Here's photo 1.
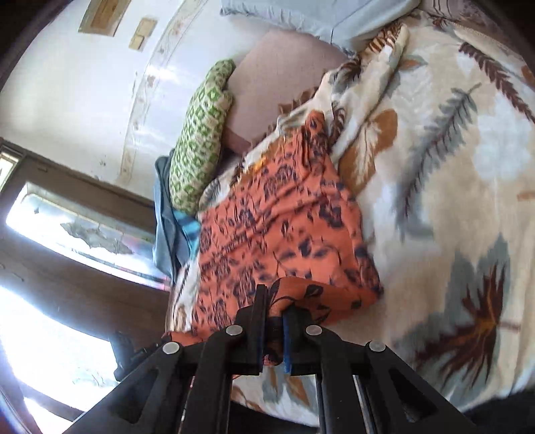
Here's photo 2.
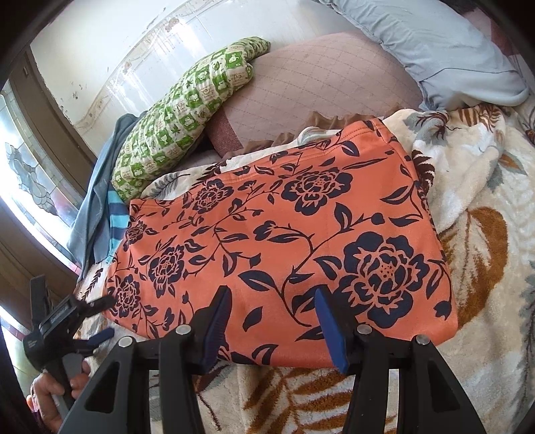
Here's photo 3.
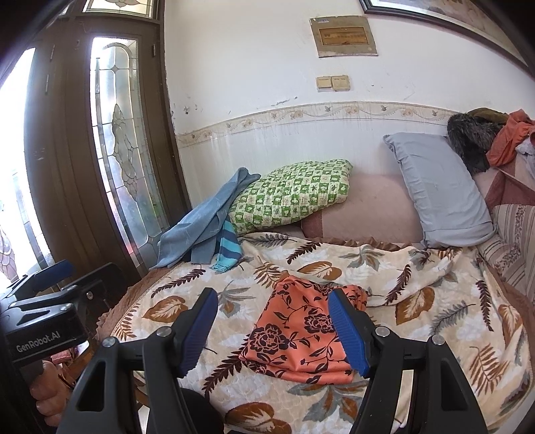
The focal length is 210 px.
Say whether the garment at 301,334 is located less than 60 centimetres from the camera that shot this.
yes
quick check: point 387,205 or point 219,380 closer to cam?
point 219,380
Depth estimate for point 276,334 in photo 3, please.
38.4 centimetres
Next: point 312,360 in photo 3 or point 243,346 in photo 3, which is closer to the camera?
point 312,360 in photo 3
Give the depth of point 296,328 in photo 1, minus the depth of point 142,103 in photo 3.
-80.4 centimetres
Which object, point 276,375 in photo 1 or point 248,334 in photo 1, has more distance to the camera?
point 276,375 in photo 1
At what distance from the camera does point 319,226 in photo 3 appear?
86.5 centimetres
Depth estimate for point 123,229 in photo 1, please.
111.1 centimetres
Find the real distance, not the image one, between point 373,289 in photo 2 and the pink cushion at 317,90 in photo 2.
41.4 centimetres
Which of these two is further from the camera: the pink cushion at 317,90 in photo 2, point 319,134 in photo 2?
the pink cushion at 317,90 in photo 2
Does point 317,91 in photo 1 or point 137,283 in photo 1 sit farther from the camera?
point 137,283 in photo 1
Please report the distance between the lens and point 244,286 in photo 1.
33.7 centimetres
